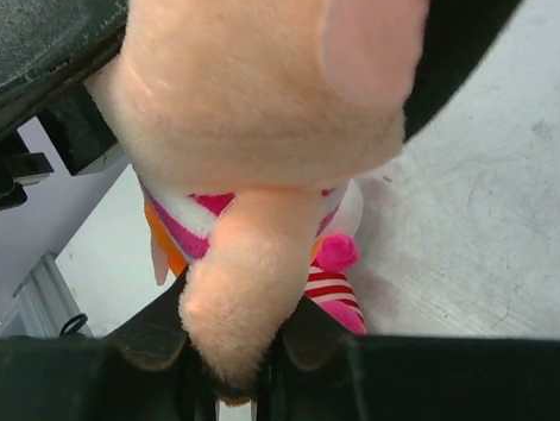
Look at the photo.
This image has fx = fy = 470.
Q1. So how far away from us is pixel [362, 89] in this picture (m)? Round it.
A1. About 0.07 meters.

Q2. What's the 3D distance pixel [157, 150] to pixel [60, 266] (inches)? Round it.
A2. About 27 inches.

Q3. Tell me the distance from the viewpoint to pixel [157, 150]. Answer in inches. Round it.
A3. About 3 inches.

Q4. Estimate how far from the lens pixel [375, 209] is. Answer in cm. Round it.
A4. About 44 centimeters.

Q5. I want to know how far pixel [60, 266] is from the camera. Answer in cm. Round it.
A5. About 68 centimeters.

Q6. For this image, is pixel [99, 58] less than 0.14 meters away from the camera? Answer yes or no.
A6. Yes.

